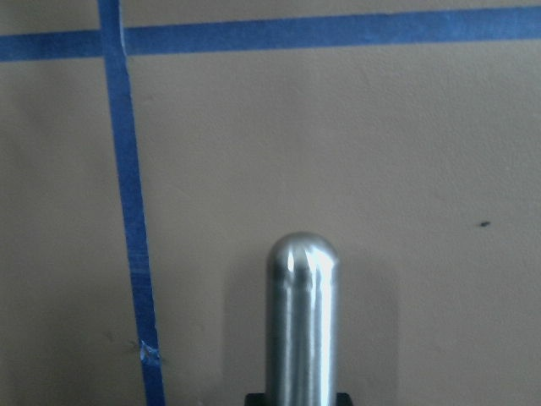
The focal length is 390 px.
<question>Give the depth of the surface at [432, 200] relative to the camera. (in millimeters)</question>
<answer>142</answer>
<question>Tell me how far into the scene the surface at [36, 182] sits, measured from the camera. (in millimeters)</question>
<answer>166</answer>
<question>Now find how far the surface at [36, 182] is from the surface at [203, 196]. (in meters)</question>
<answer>0.073</answer>
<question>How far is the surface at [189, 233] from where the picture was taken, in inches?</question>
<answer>6.3</answer>
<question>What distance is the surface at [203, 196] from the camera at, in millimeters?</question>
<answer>156</answer>
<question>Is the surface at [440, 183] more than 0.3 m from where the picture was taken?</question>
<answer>No.</answer>
